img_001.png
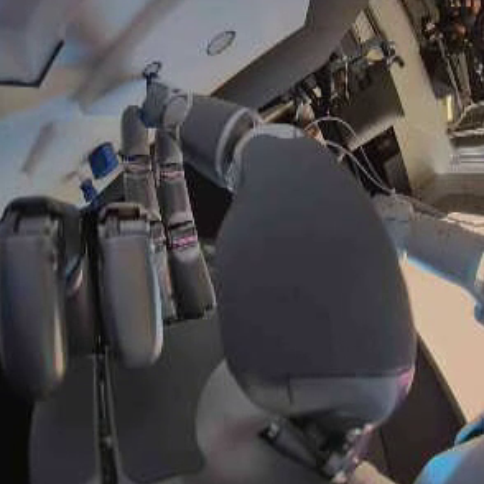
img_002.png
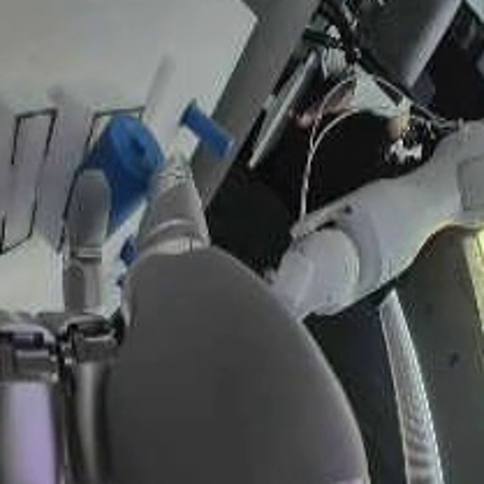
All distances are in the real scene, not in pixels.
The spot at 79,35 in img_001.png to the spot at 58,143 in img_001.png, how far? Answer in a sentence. My estimate is 8.0 centimetres.
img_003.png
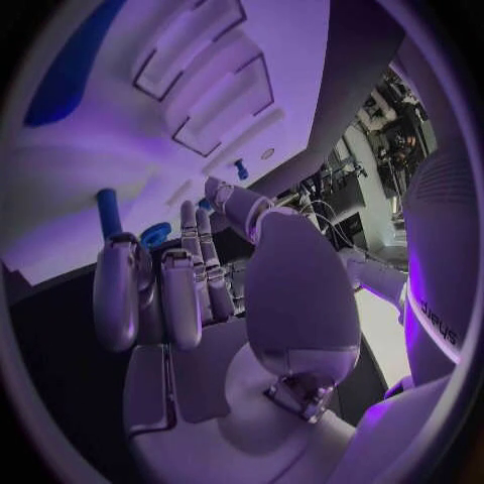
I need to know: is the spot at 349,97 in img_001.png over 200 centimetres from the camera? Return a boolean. false
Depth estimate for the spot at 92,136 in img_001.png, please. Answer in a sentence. The camera is 12.7 centimetres from the spot at 92,136 in img_001.png.
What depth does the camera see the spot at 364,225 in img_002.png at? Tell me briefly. Close to 39.4 centimetres.
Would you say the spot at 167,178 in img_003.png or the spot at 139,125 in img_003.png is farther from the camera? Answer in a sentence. The spot at 167,178 in img_003.png lies farther out.
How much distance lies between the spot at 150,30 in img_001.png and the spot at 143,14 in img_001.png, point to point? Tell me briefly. Roughly 1.0 centimetres in a straight line.
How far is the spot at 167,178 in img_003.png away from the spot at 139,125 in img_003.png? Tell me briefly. 6.8 centimetres
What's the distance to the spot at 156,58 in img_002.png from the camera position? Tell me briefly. 16.6 centimetres.
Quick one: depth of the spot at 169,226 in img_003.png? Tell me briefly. Maybe 23.9 centimetres.
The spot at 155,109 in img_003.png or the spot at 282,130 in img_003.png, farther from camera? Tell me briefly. Probably the spot at 282,130 in img_003.png.
